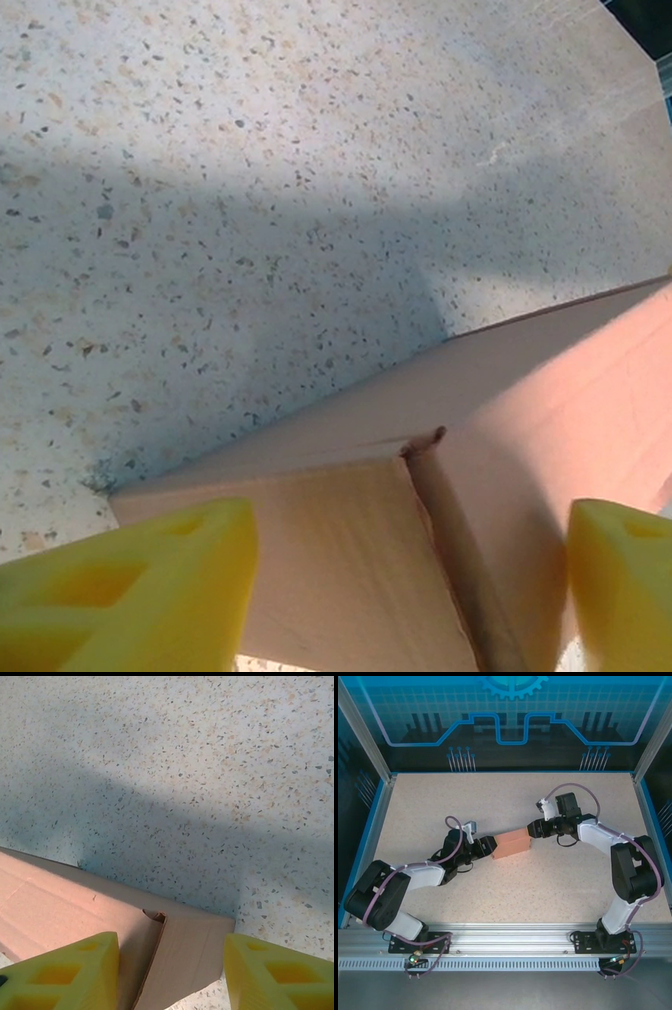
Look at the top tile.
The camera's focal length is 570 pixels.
Input: What's the forward offset of the pink box at column 564, row 395 from the fingertips along the tool axis?
Output: 0.025 metres
Input: Exercise: find the lateral displacement from the fingertips to the pink box at column 564, row 395.
Output: Right 0.030 metres
